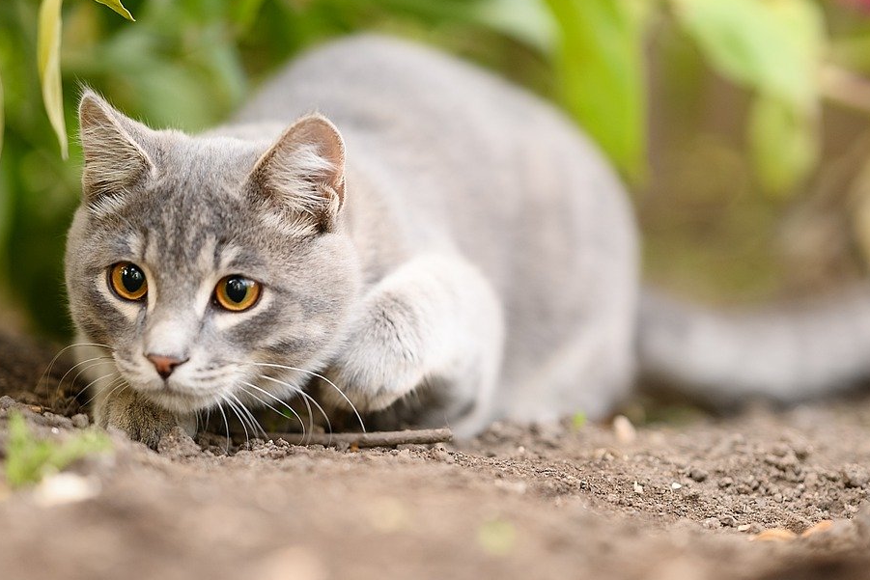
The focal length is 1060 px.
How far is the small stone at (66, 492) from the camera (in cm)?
144.8
